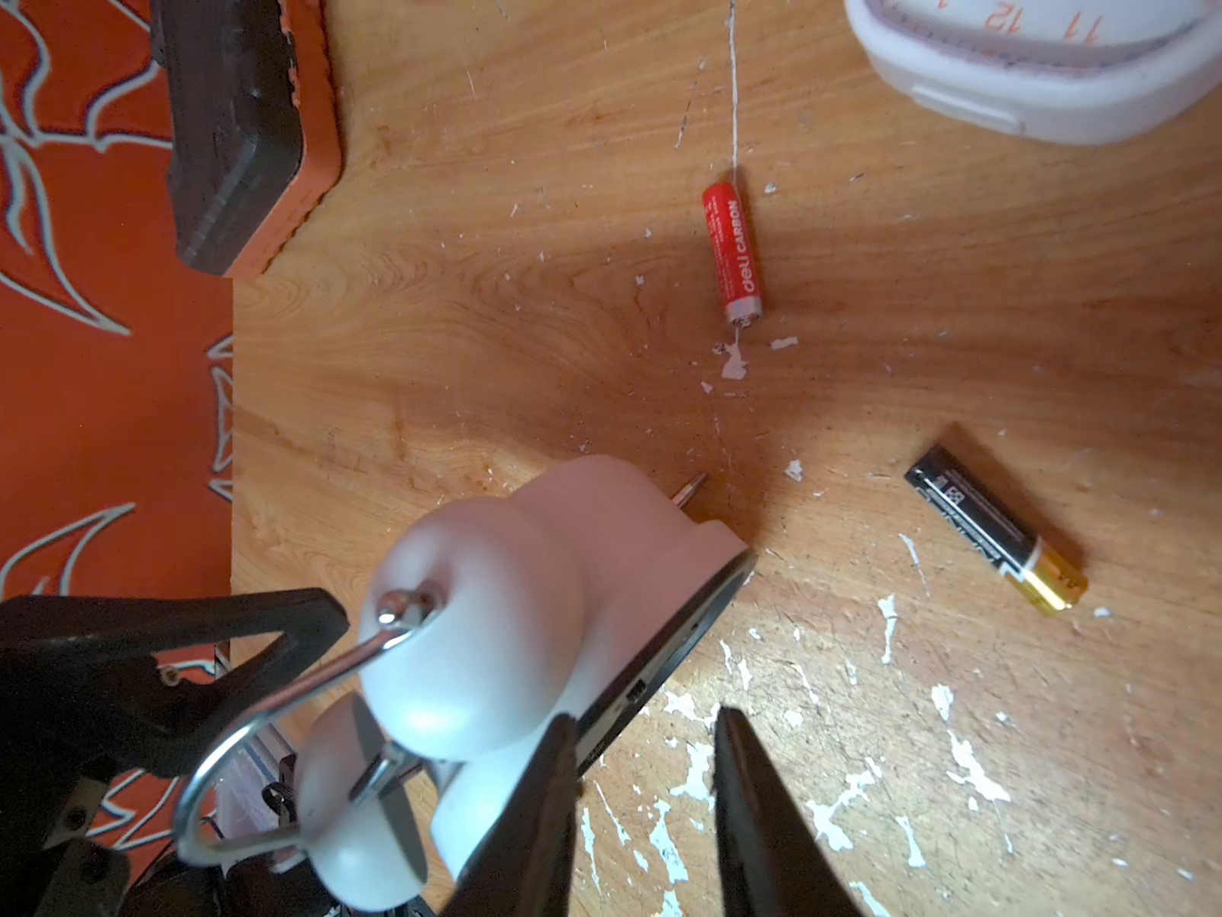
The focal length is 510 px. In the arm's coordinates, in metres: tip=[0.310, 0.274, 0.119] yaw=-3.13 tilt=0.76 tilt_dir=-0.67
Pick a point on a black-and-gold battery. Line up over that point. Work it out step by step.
Black-and-gold battery: at (996, 528)
Going straight down, the gripper lands at: (831, 600)
Error right in the image ≈ 0.047 m
Error up in the image ≈ 0.030 m
Image right, in the arm's axes = (cos(yaw), sin(yaw)) = (cos(-3.13), sin(-3.13)) = (-1.000, -0.012)
Image up, in the arm's axes = (-sin(yaw), cos(yaw)) = (0.012, -1.000)
Move = error right × image right + error up × image up = 0.047 × (-1.000, -0.012) + 0.030 × (0.012, -1.000) = (-0.047, -0.031) m
New position = tip + move = (0.310, 0.274) + (-0.047, -0.031) = (0.263, 0.243) m
Length of the move = √((-0.047)² + (-0.031)²) = 0.056 m
Lined up before the move (within 0.02 m)? 0.056 ≥ 0.02, so no
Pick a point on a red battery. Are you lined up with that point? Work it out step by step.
Red battery: at (732, 253)
Going straight down, the gripper lands at: (831, 600)
Error right in the image ≈ -0.032 m
Error up in the image ≈ 0.114 m
Image right, in the arm's axes = (cos(yaw), sin(yaw)) = (cos(-3.13), sin(-3.13)) = (-1.000, -0.012)
Image up, in the arm's axes = (-sin(yaw), cos(yaw)) = (0.012, -1.000)
Move = error right × image right + error up × image up = -0.032 × (-1.000, -0.012) + 0.114 × (0.012, -1.000) = (0.033, -0.114) m
New position = tip + move = (0.310, 0.274) + (0.033, -0.114) = (0.343, 0.160) m
Length of the move = √(0.033² + (-0.114)²) = 0.119 m
Lined up (within 0.02 m)? 0.119 ≥ 0.02, so no
